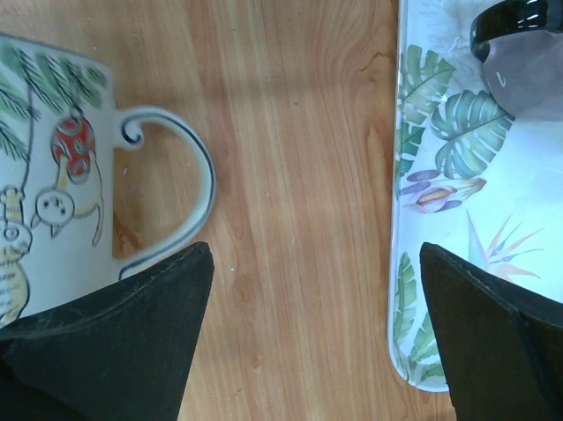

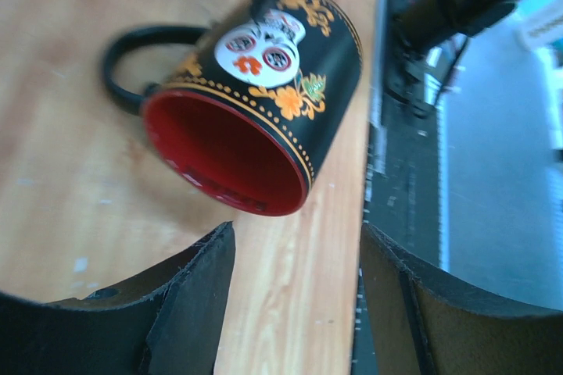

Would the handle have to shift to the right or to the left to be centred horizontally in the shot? Right.
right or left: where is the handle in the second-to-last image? Left.
